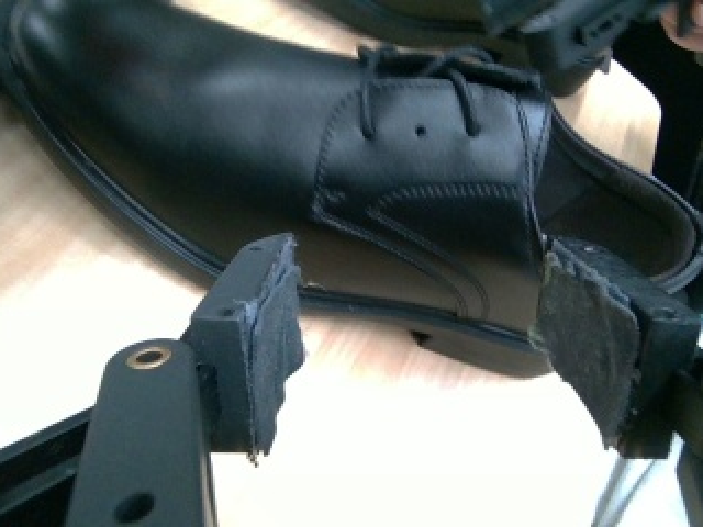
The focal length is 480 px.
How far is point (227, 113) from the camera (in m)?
0.170
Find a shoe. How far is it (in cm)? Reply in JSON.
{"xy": [233, 137], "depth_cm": 16.9}
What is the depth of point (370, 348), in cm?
21.4
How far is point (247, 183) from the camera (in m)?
0.170
